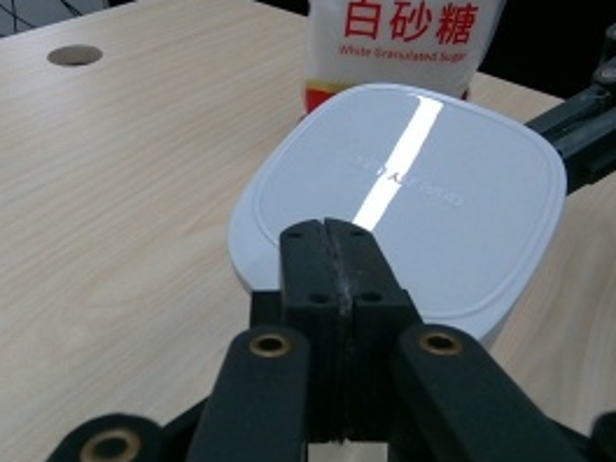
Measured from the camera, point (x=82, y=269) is 0.264 meters away.
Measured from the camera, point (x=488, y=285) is 0.103 meters away.
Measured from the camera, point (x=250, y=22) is 0.582 meters away.
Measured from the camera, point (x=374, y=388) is 0.081 meters away.
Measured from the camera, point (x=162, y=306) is 0.251 meters away.
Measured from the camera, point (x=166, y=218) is 0.302 meters away.
